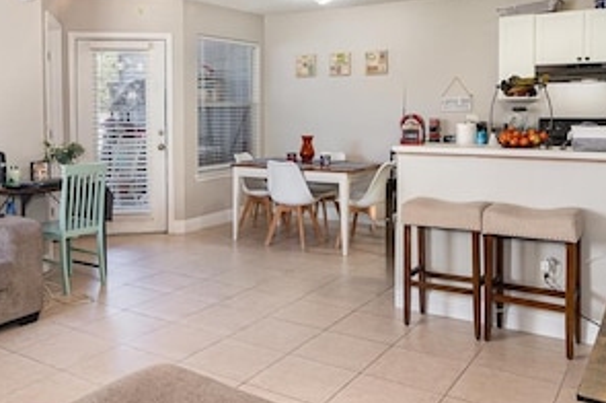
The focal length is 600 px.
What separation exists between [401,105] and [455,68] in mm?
688

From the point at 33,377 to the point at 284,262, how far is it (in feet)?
8.77

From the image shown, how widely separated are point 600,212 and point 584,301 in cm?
53

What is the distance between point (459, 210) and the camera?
3.69m

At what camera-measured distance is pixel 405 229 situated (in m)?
4.00

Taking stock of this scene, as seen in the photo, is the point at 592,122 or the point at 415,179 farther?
the point at 592,122

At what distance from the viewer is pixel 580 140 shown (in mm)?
3811

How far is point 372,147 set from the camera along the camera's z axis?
7.04 m

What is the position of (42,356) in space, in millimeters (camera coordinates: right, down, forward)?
(-1442, 847, 3228)

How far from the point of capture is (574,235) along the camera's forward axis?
3386 millimetres

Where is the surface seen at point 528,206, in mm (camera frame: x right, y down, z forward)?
(1334, 7, 3869)

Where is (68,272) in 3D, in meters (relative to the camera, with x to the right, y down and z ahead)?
(-1.78, 0.53, 4.39)

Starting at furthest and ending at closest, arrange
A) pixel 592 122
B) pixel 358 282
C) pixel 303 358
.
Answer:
pixel 592 122
pixel 358 282
pixel 303 358

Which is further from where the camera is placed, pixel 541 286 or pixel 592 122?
pixel 592 122

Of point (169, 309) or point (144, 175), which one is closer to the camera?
point (169, 309)

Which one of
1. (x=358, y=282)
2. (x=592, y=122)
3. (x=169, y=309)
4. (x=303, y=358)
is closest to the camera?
(x=303, y=358)

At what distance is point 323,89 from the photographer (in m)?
7.21

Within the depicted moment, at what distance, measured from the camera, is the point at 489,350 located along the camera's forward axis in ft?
11.9

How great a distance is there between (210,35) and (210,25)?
117 mm

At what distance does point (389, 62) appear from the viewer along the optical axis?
6.77m

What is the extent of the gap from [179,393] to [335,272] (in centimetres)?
332

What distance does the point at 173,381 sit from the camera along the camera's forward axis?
1885 millimetres

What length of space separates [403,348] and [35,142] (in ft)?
10.8
